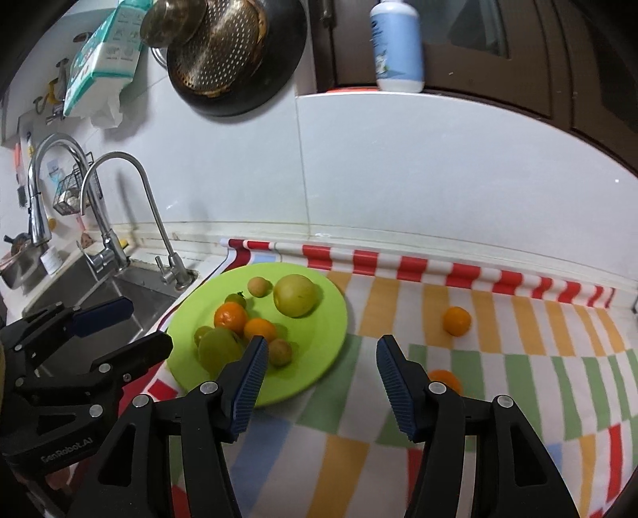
**Is the big yellow fruit seen at <295, 292> under 8.5 cm wide? Format: JSON**
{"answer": true}

**Seen from the camera, does the striped cloth seen at <329, 452> have to move closer or farther to get over to the big yellow fruit seen at <295, 292>? Format: JSON**
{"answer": "farther"}

**Starting from the big yellow fruit seen at <295, 292>, which way in the image do you go to reach the striped cloth seen at <329, 452>: up or down? Format: JSON**
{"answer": "down"}

**The green plate seen at <315, 337> doesn't move. Which direction in the frame, up or down, does the striped cloth seen at <329, 452> have to travel to reach it? Format: JSON**
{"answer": "up"}

**The striped cloth seen at <329, 452> is where the green plate seen at <315, 337> needs to go. Does it have to move closer to the camera or farther from the camera? Format: JSON**
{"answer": "closer"}

